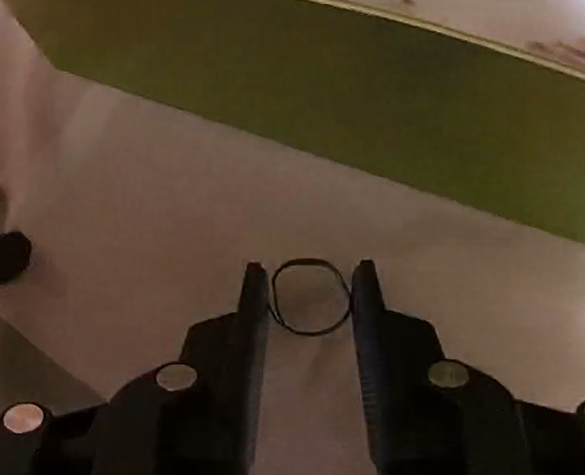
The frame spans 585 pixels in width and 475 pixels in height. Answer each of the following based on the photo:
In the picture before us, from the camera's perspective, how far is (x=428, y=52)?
0.292 feet

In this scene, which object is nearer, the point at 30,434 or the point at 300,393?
the point at 30,434

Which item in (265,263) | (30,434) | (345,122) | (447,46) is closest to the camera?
(30,434)

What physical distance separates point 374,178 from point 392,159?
0.016m

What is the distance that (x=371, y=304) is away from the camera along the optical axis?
0.330ft

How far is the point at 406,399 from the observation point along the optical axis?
7.7 centimetres

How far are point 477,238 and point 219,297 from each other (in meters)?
0.077

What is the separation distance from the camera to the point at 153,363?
0.477 ft

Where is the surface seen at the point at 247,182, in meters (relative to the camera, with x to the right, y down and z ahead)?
(-0.014, -0.017, 0.158)

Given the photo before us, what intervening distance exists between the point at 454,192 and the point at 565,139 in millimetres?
48

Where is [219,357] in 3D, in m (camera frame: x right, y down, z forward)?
(-0.013, 0.021, 0.088)

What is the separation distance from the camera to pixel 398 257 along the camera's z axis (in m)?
0.146

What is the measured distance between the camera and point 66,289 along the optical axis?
0.509ft

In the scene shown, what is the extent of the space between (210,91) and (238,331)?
0.081 meters

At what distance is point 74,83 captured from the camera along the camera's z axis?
0.588 ft

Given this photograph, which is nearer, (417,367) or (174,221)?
(417,367)

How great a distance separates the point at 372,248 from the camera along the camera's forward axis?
147 mm

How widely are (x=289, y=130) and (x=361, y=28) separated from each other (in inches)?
2.35

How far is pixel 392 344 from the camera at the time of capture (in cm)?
8.9

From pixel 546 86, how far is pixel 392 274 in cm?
7.4

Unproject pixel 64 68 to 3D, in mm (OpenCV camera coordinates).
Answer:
(-89, -62, 178)

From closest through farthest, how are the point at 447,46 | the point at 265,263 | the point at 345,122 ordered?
the point at 447,46, the point at 345,122, the point at 265,263
